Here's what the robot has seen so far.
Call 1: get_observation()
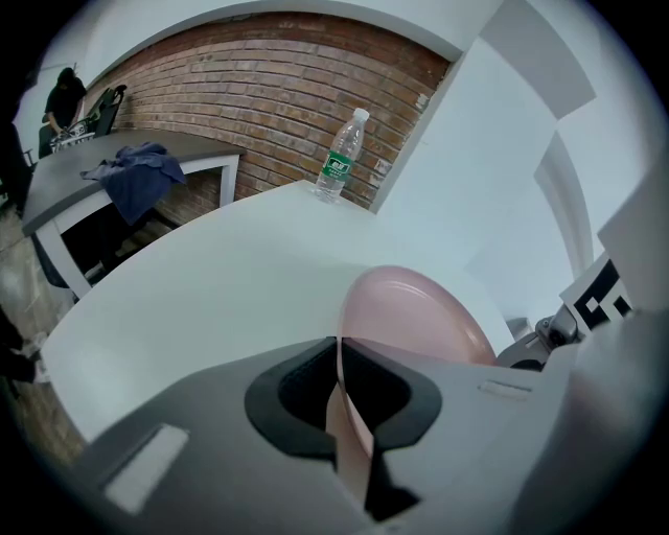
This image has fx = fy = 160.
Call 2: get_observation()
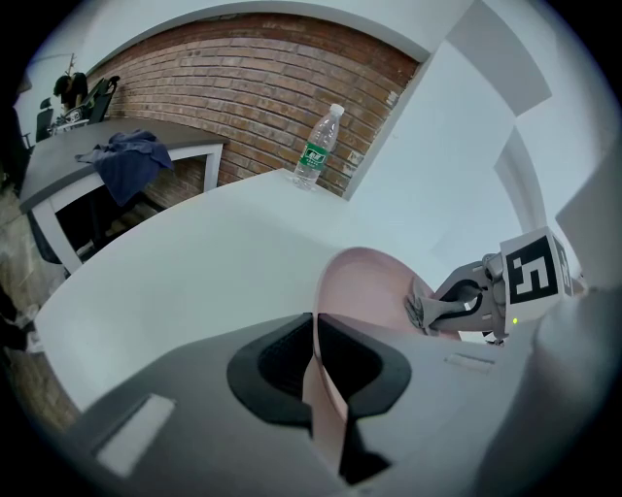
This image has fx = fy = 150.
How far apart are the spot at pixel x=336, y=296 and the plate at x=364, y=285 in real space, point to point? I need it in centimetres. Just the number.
5.0

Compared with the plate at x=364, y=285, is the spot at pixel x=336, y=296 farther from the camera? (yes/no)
No

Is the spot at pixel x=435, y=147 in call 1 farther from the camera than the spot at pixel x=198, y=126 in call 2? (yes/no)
No

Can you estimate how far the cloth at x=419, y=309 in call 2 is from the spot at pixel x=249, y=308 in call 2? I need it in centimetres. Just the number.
22.0

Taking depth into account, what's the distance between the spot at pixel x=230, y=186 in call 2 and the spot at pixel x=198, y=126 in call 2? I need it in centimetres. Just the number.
78.4

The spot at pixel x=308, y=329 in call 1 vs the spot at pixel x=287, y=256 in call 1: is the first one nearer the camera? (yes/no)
Yes

